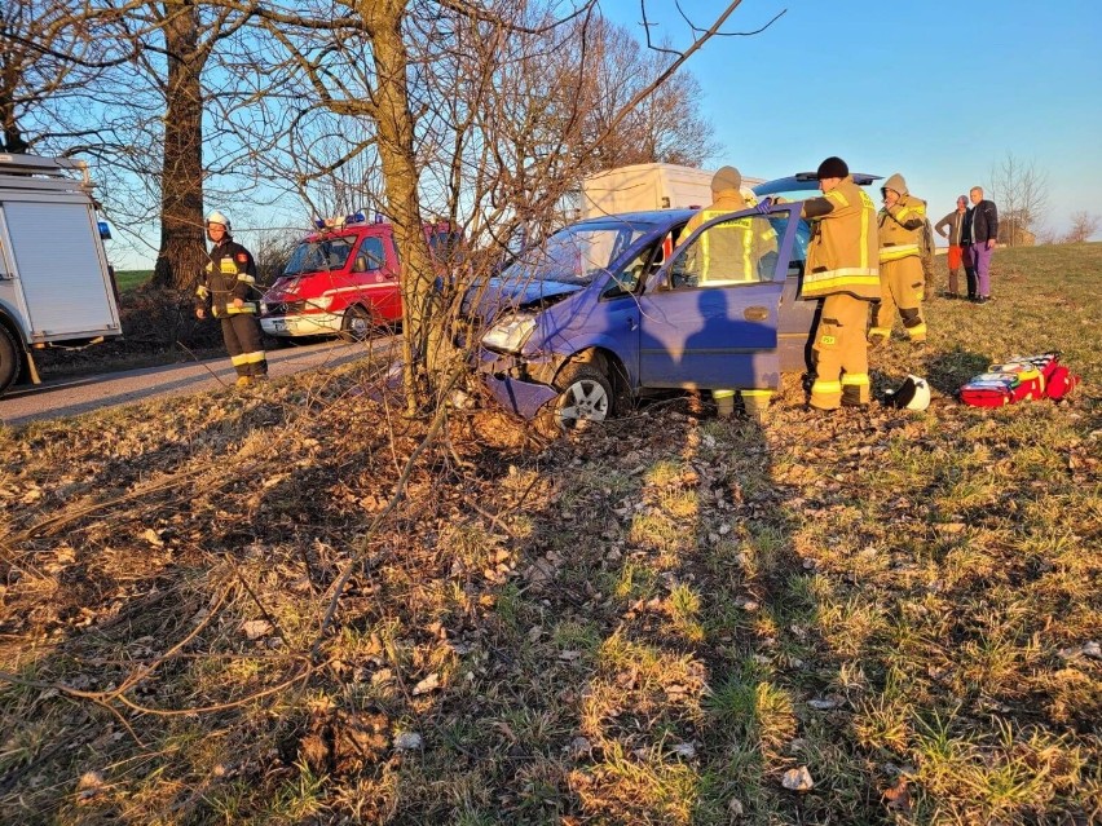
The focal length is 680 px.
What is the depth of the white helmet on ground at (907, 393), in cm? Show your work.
Endpoints: (883, 393), (931, 393)
Physical span ≈ 38.8 cm
Span in the image = 931 - 883 = 48 px
Depth = focal length · physical span / span in the image = 680 · 38.8 / 48 = 549.7 cm
